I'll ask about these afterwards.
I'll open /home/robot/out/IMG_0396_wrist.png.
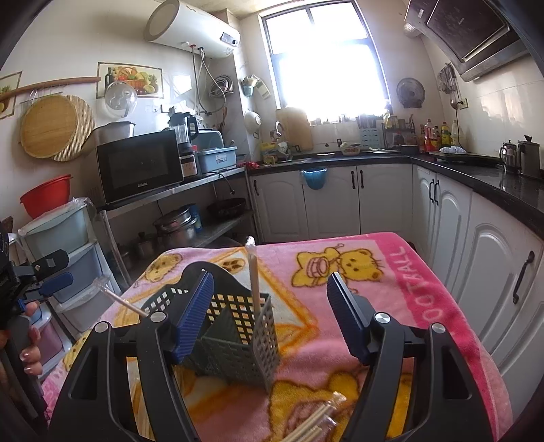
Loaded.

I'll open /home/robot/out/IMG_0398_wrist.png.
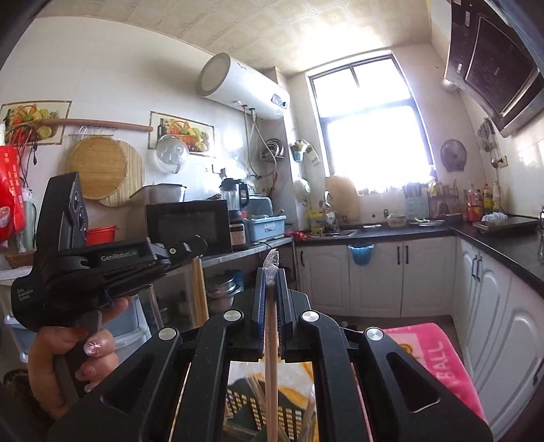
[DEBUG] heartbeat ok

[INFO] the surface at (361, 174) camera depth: 76 in.
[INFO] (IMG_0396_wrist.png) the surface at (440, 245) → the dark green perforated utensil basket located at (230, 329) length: 40 in.
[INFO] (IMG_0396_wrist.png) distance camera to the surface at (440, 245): 30 in.
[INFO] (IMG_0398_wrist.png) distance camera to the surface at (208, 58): 59 in.
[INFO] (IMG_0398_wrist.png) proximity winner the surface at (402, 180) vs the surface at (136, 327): The surface at (136, 327).
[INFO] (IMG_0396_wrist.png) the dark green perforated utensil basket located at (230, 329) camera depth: 10 in.
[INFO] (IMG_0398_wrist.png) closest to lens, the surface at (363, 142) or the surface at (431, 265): The surface at (431, 265).
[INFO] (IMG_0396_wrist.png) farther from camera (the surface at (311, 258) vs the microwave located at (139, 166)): The microwave located at (139, 166).
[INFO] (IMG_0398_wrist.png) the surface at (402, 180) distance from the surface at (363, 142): 22 in.
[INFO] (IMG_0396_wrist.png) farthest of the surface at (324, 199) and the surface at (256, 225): The surface at (256, 225).
